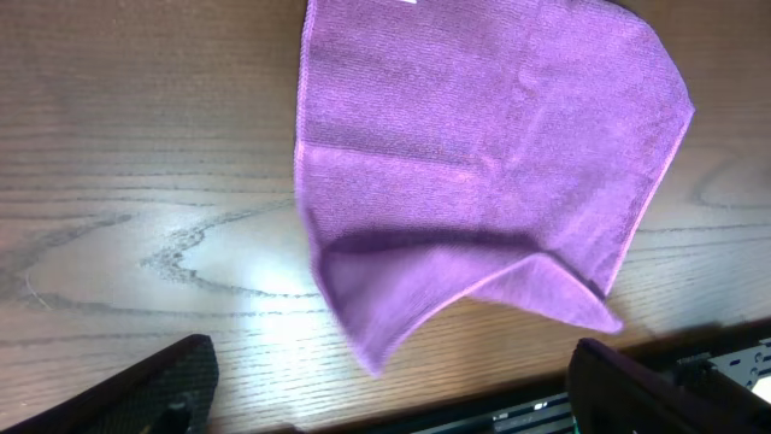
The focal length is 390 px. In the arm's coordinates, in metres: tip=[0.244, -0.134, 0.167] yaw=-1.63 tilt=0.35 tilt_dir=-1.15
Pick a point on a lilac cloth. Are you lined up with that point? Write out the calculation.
Lilac cloth: pixel (496, 110)
Where the gripper would land: (304, 192)
Gap right in the image ≈ 0.136 m
Gap up in the image ≈ 0.052 m
Image right, in the arm's axes = (cos(yaw), sin(yaw)) = (cos(-1.63), sin(-1.63)) = (-0.059, -0.998)
Image up, in the arm's axes = (-sin(yaw), cos(yaw)) = (0.998, -0.059)
Move = gap right × image right + gap up × image up = 0.136 × (-0.059, -0.998) + 0.052 × (0.998, -0.059) = (0.044, -0.139) m
Goal = tip + move = (0.244, -0.134) + (0.044, -0.139) = (0.288, -0.273) m
Length of the move = √(0.044² + (-0.139)²) = 0.146 m
Lined up (within 0.02 m)? 0.146 ≥ 0.02, so no
